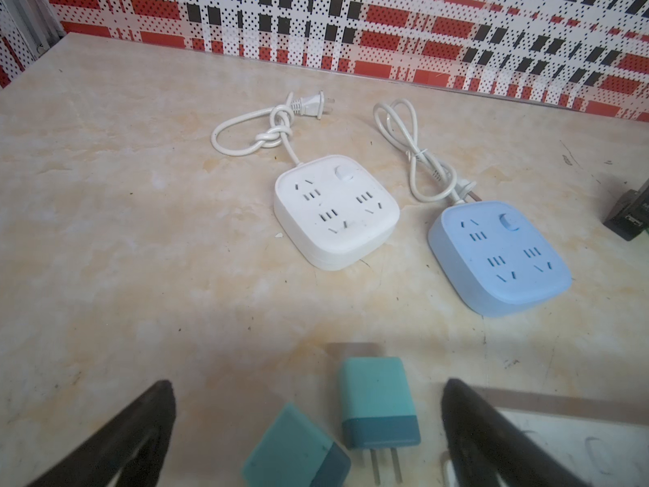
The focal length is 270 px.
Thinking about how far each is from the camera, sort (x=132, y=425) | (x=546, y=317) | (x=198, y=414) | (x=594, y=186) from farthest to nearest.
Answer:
(x=594, y=186) → (x=546, y=317) → (x=198, y=414) → (x=132, y=425)

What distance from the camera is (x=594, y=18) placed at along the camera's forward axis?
477mm

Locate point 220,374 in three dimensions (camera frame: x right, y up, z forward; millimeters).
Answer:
(-70, -82, 180)

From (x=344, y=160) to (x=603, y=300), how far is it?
28.1 cm

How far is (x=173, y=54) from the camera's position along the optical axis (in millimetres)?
392

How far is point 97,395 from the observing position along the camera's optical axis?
0.16 metres

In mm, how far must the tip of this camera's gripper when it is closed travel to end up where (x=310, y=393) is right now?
101

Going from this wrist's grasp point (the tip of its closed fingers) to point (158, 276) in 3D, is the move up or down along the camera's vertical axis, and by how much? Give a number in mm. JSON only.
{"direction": "up", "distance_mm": 26}

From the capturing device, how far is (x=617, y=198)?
39.0 cm

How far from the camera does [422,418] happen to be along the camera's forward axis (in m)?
0.19

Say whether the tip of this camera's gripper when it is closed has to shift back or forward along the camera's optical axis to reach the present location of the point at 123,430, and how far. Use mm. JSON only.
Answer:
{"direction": "back", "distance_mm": 26}

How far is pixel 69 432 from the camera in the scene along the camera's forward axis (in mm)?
149

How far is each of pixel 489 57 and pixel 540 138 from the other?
18.3cm

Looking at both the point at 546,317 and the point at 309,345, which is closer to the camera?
the point at 309,345

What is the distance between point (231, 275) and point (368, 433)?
0.14 metres

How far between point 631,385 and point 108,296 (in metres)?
0.41

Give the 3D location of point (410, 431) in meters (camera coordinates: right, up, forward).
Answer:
(0.049, -0.101, 0.162)

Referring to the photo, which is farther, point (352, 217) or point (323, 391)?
point (352, 217)

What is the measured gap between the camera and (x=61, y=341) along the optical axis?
0.17m

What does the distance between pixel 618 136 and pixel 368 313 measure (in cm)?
58.6

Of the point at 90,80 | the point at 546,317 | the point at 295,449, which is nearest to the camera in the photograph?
the point at 295,449

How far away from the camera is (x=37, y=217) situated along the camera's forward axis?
0.21 m

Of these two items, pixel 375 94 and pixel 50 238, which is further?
pixel 375 94

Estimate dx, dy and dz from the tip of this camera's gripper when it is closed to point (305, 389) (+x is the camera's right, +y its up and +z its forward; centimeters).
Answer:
(-0.7, -4.2, 9.2)

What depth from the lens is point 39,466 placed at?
0.14 meters

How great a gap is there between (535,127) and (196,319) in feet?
1.83

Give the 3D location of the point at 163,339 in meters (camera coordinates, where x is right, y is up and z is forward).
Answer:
(-0.113, -0.062, 0.184)
